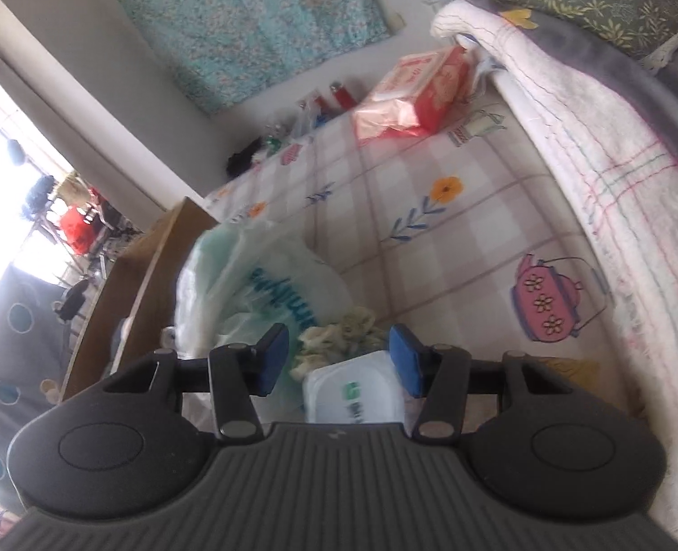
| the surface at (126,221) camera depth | 77 inches |
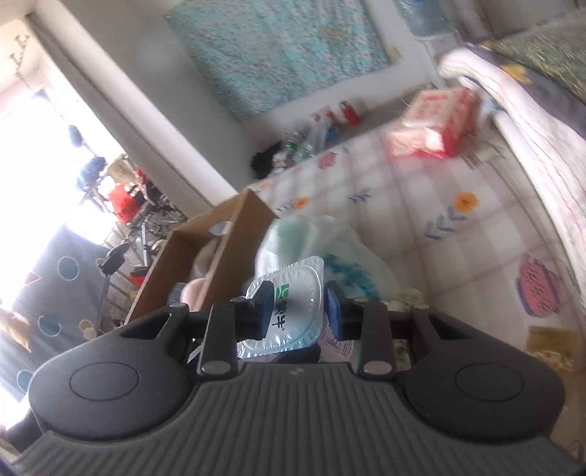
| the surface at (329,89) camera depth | 72 inches |
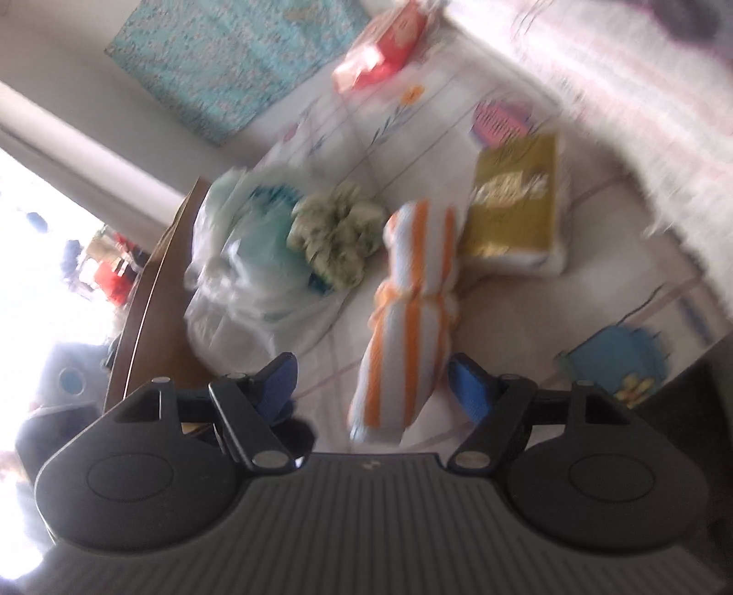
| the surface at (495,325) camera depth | 7 inches |
